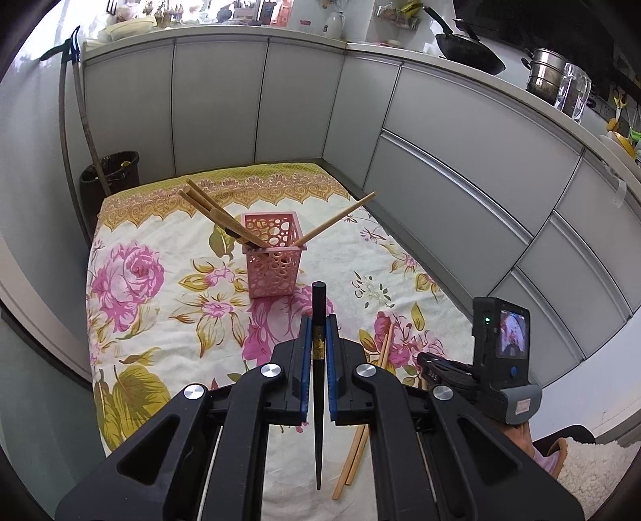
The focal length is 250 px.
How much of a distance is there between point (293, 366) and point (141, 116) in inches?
44.48

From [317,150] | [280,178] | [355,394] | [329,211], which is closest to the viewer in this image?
[355,394]

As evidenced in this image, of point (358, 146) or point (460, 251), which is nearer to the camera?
point (460, 251)

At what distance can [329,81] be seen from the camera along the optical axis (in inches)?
39.51

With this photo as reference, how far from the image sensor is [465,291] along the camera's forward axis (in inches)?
31.07

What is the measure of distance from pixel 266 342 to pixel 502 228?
0.737m

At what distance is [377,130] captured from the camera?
94.7 cm

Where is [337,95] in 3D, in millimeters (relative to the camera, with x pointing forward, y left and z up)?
(1070, -87, 865)

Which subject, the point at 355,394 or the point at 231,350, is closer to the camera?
the point at 355,394

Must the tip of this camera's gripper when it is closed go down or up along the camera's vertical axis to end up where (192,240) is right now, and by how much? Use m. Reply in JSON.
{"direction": "up", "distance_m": 0.074}

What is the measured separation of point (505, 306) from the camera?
187mm

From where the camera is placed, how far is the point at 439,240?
2.769 feet

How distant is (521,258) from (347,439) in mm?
708

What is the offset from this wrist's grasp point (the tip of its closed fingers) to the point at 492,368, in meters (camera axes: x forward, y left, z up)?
(0.024, -0.143, -0.054)

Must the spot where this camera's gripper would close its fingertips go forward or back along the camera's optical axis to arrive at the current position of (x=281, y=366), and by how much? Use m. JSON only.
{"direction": "back", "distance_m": 0.049}

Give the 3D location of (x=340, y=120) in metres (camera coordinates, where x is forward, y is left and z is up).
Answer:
(1.119, -0.102, 0.726)

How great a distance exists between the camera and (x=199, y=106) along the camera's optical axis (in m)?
0.803

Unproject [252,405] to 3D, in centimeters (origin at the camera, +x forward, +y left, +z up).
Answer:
(6.2, 2.0, -4.2)

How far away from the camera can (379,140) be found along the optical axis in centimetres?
95.8

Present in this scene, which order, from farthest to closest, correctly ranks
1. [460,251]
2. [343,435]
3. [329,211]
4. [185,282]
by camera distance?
[460,251], [329,211], [185,282], [343,435]

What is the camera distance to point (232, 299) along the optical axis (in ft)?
1.118

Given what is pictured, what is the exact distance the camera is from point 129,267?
1.055ft

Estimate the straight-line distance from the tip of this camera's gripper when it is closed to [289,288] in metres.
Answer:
0.233

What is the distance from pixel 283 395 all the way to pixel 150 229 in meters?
0.457

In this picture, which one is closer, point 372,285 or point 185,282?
point 185,282

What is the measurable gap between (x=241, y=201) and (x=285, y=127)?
804 mm

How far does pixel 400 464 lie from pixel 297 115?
130.8cm
